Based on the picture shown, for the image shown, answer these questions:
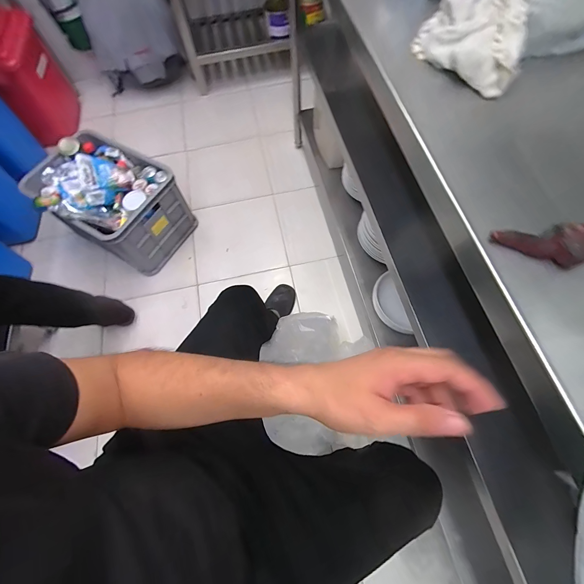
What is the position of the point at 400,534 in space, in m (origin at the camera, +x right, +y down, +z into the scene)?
(0.184, 0.412, 0.503)

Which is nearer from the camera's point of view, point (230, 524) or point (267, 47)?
point (230, 524)

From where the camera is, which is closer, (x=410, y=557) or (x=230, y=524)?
(x=230, y=524)

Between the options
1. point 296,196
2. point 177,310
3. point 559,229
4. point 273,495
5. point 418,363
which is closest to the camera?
point 418,363

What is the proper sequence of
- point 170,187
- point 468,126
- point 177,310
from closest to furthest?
point 468,126 → point 170,187 → point 177,310

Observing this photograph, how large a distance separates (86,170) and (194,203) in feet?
2.13

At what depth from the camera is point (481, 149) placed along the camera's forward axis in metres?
0.69

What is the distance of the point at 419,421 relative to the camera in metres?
0.24

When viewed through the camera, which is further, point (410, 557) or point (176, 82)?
point (176, 82)

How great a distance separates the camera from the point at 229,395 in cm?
31.3

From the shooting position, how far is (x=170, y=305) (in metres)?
1.28

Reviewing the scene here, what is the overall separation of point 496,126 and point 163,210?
1092 millimetres

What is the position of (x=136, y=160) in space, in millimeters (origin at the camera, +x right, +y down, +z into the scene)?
(-637, -540, 1213)

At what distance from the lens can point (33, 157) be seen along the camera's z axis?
133.0 cm

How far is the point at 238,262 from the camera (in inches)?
53.13

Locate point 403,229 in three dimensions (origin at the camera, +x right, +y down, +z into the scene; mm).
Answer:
(275, -153, 731)

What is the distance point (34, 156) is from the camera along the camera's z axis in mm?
1337

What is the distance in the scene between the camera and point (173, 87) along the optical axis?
5.529ft

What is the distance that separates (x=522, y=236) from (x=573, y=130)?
0.55 metres

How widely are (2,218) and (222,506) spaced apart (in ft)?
4.99

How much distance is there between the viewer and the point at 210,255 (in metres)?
1.37

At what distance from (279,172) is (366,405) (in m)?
1.71

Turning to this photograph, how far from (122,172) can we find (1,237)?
0.67 m
